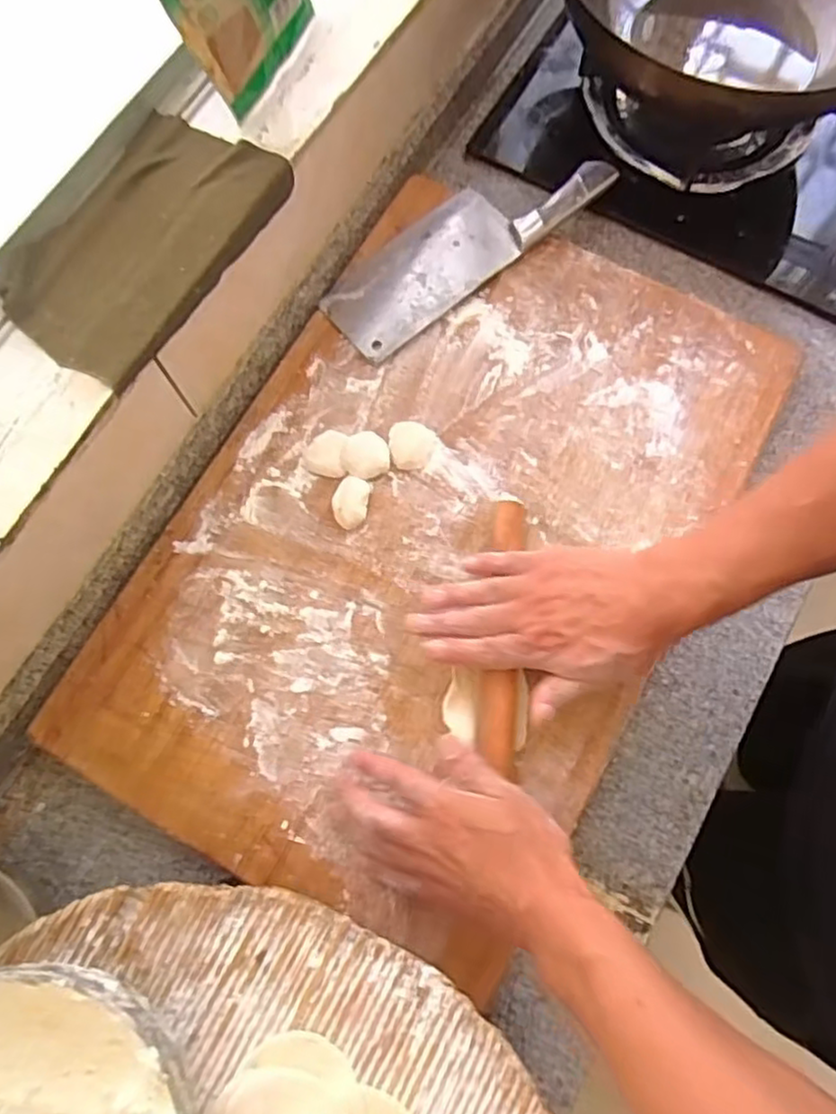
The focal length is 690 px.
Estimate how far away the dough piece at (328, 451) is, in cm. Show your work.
Endpoints: (328, 430), (328, 478)
Actual size ~ 4.1 cm
Apparent size = 478 - 430 = 48 px
Depth = focal length * actual size / apparent size = 690 * 4.1 / 48 = 58.9 cm
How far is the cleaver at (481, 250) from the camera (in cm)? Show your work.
Endpoints: (355, 350), (602, 162)
Actual size ~ 27.8 cm
Apparent size = sqrt((602 - 355)**2 + (350 - 162)**2) = 310 px
Depth = focal length * actual size / apparent size = 690 * 27.8 / 310 = 61.9 cm
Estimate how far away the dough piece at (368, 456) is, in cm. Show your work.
Endpoints: (366, 431), (366, 480)
Actual size ~ 4.1 cm
Apparent size = 480 - 431 = 49 px
Depth = focal length * actual size / apparent size = 690 * 4.1 / 49 = 57.7 cm
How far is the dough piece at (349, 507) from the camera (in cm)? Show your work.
Endpoints: (350, 475), (350, 531)
Actual size ~ 4.6 cm
Apparent size = 531 - 475 = 56 px
Depth = focal length * actual size / apparent size = 690 * 4.6 / 56 = 56.7 cm
